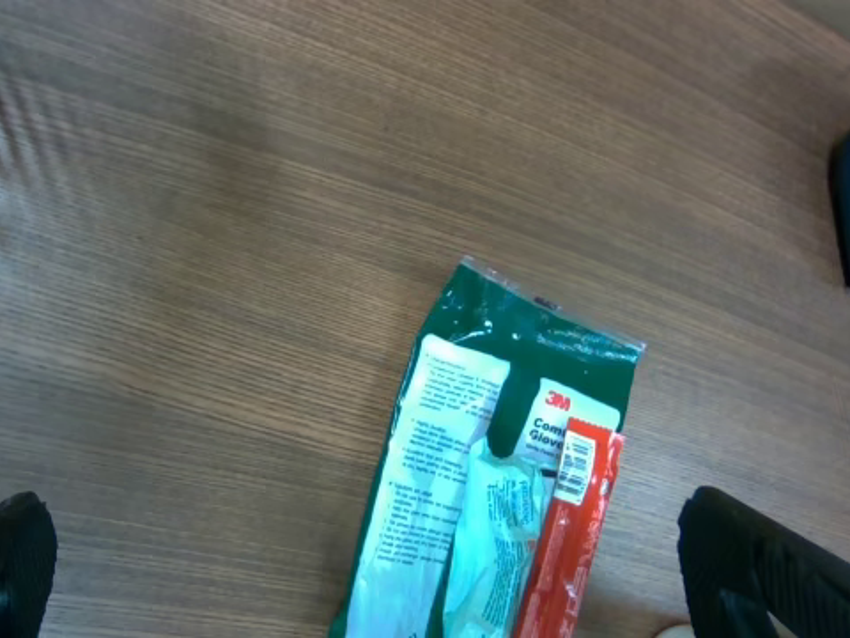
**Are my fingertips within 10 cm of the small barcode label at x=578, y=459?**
no

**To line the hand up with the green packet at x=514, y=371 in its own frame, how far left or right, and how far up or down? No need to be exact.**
right: 7 cm, down: 9 cm

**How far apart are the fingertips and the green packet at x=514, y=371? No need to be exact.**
23 cm

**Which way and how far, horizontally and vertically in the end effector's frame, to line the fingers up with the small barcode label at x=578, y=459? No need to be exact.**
right: 10 cm, down: 11 cm

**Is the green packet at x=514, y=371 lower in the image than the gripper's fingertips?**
no

